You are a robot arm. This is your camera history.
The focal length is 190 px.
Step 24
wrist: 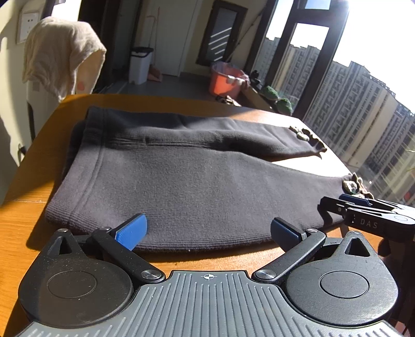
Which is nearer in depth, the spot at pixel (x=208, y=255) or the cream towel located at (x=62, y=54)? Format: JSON {"result": "spot at pixel (x=208, y=255)"}
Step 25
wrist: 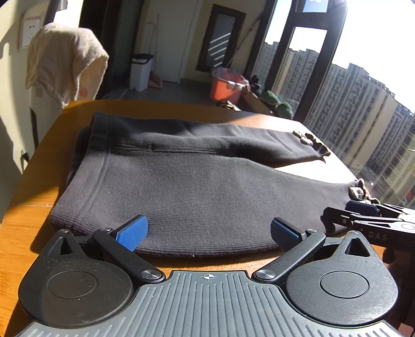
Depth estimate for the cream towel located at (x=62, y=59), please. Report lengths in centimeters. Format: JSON {"result_cm": 25.4}
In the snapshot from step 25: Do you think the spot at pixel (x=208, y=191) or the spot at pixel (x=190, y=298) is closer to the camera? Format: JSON {"result": "spot at pixel (x=190, y=298)"}
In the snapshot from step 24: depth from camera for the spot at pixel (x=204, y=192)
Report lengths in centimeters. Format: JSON {"result_cm": 19.4}
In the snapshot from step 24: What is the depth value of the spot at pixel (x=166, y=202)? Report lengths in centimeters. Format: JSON {"result_cm": 17.1}
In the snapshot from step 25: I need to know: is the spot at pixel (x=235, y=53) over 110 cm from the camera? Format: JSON {"result": true}
